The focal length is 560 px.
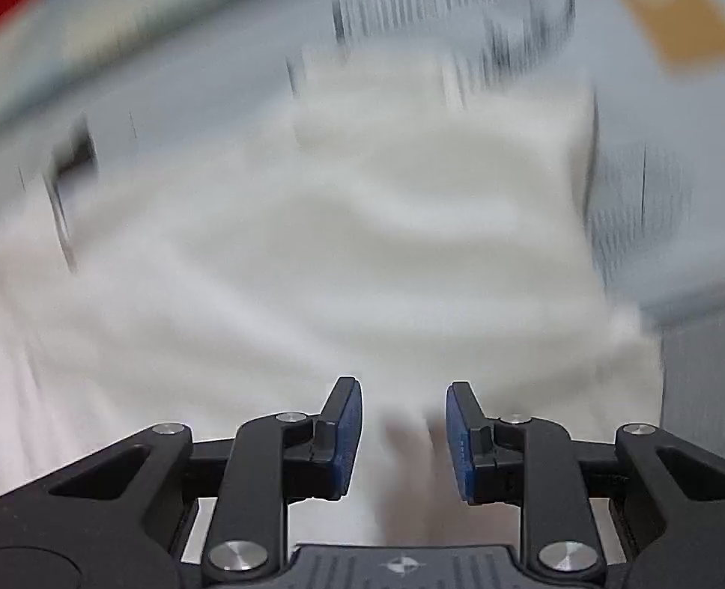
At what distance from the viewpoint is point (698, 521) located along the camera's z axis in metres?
0.058

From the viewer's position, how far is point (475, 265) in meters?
0.247

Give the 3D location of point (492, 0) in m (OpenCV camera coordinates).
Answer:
(0.083, -0.194, 0.326)

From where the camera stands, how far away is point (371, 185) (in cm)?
29.3

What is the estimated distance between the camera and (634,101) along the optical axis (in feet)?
0.857

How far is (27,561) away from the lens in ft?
0.173

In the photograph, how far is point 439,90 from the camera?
307 mm

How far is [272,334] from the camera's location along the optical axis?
0.278m

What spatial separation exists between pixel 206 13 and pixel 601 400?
0.442 m

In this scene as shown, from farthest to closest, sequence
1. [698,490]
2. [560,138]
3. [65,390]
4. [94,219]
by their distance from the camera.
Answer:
1. [94,219]
2. [65,390]
3. [560,138]
4. [698,490]

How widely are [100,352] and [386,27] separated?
0.278 meters

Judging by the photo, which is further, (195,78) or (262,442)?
(195,78)

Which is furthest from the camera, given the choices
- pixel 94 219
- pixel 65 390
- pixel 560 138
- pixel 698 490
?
pixel 94 219

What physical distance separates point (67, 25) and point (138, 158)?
31.6 centimetres

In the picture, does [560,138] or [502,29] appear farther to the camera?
[502,29]

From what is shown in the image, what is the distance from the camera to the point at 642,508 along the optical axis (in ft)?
0.226

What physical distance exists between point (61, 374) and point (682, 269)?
0.353 meters

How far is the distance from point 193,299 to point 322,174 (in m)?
0.101

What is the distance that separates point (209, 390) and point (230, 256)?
0.078 meters

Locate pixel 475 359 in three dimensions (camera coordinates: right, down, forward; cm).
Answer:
(4.5, 2.6, 21.9)

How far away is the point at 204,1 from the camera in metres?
0.438

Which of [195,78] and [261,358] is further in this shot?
[195,78]

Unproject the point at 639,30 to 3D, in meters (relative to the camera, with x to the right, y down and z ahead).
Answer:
(0.164, -0.157, 0.278)
